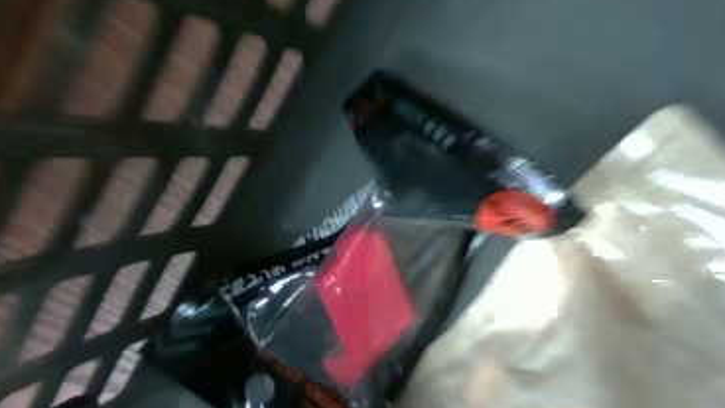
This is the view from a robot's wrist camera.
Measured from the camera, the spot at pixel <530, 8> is 7.8 inches away.
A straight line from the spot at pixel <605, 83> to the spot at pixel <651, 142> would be 1.1 inches long.
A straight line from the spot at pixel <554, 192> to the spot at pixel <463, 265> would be 1.5 inches long.
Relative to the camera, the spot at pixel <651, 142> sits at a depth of 6.9 inches.
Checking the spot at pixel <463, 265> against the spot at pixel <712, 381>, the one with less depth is the spot at pixel <712, 381>.
